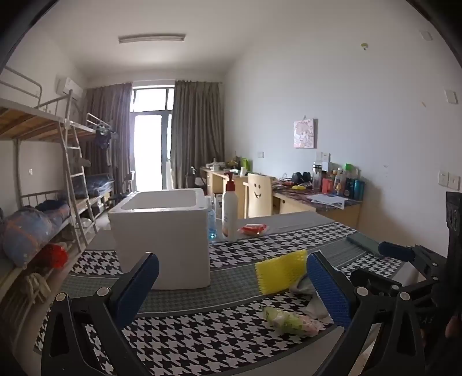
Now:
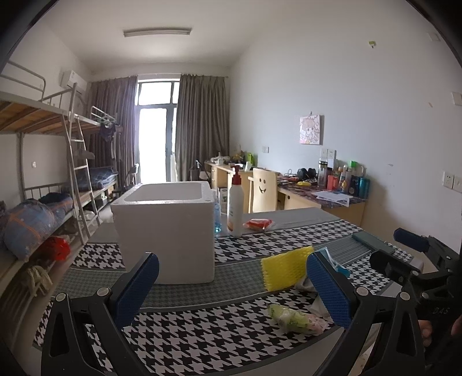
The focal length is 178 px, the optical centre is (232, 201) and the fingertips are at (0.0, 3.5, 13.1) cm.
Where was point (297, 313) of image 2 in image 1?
[291, 315]
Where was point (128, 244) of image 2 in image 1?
[125, 251]
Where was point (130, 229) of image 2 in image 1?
[126, 236]
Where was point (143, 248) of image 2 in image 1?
[142, 251]
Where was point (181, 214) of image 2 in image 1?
[177, 221]
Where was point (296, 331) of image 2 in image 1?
[291, 332]
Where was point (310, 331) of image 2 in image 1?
[305, 332]
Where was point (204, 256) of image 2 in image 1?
[200, 261]
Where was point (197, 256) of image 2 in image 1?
[194, 260]
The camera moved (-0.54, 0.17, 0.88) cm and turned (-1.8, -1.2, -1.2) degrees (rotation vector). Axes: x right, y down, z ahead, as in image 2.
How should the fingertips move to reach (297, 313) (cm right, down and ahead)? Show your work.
In image 1: (291, 315)
Lens distortion: too large to triangulate
Estimated depth ≈ 19.9 cm
Right of the camera ≈ 9.0 cm
Down from the camera ≈ 15.5 cm
Offset = (right, down, depth) - fingertips = (9.0, 15.5, 19.9) - (0.0, 3.5, 13.1) = (9.0, 12.0, 6.8) cm
Between the fingers? no
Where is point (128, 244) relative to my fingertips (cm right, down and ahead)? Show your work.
In image 1: (125, 251)
Lens distortion: too large to triangulate
Estimated depth ≈ 25.7 cm
Right of the camera ≈ -17.5 cm
Down from the camera ≈ 7.3 cm
Offset = (right, down, depth) - fingertips = (-17.5, 7.3, 25.7) - (0.0, 3.5, 13.1) = (-17.5, 3.8, 12.6) cm
Between the fingers? no
